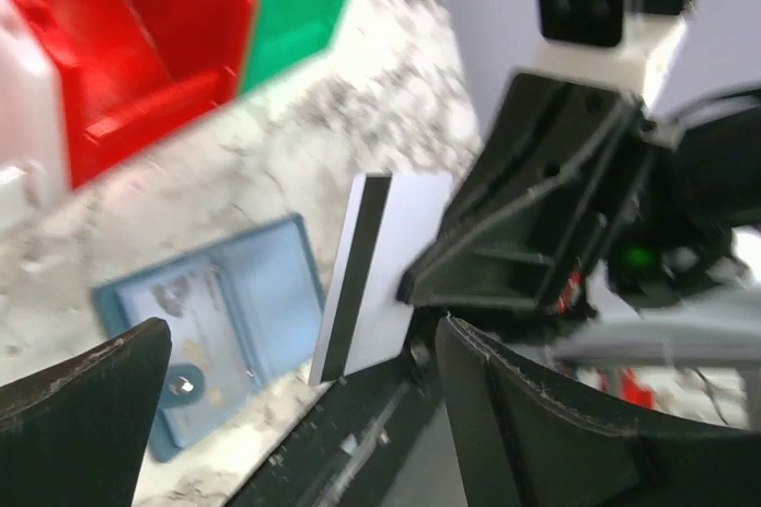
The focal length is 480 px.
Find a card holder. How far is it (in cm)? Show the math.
Location: (234, 295)
Edge pixels: (194, 251), (249, 397)
Apparent size = √((249 − 194)² + (397 − 251)²) = 156 px
Real size ≈ 9.9 cm
Depth = focal length × real size / apparent size = 480 × 9.9 / 156 = 30.5 cm
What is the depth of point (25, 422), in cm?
7.6
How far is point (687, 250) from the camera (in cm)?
27.3
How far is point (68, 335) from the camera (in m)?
0.230
